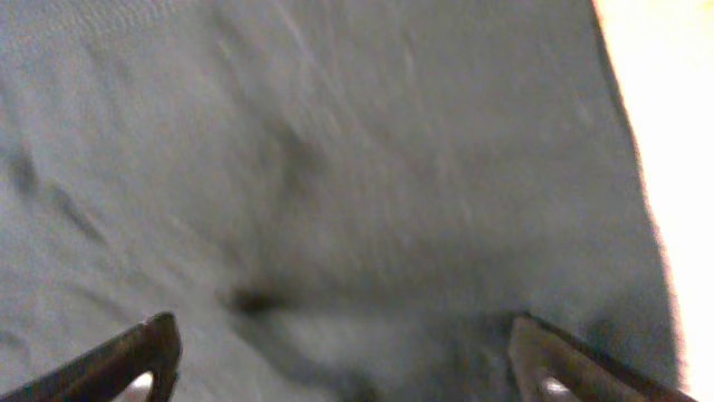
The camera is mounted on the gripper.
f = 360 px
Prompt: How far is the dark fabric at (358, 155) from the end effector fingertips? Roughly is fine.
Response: About 5 centimeters

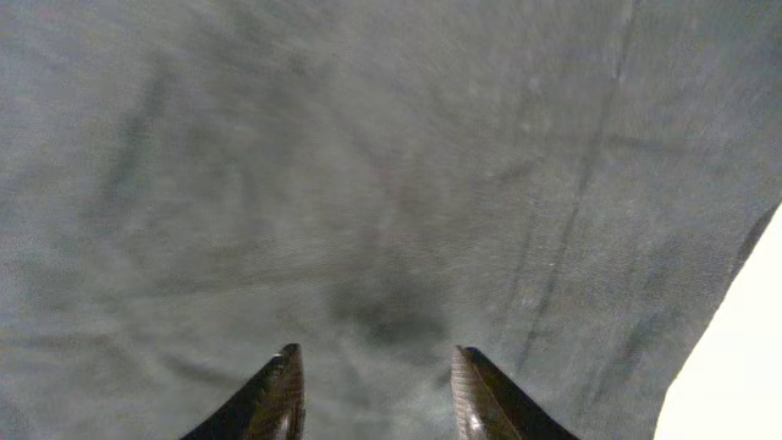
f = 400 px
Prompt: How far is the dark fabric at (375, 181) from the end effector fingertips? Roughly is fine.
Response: About 5 centimeters

